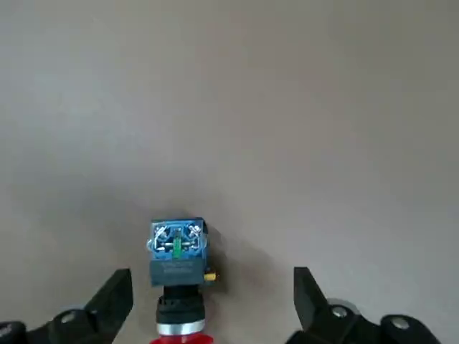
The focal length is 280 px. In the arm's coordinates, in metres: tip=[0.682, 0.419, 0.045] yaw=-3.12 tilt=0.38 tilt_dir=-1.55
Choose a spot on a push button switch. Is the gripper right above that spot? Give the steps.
Push button switch: at (177, 276)
Where the gripper would land: (215, 270)
Gap right in the image ≈ -0.019 m
Gap up in the image ≈ -0.003 m
Image right, in the arm's axes = (cos(yaw), sin(yaw)) = (cos(-3.12), sin(-3.12)) = (-1.000, -0.022)
Image up, in the arm's axes = (-sin(yaw), cos(yaw)) = (0.022, -1.000)
Move = gap right · image right + gap up · image up = -0.019 · (-1.000, -0.022) + (-0.003) · (0.022, -1.000) = (0.019, 0.003) m
Target = tip + move = (0.682, 0.419) + (0.019, 0.003) = (0.701, 0.422) m
Distance to move = √(0.019² + 0.003²) = 0.019 m
Lined up (within 0.02 m)? 0.019 < 0.02, so yes
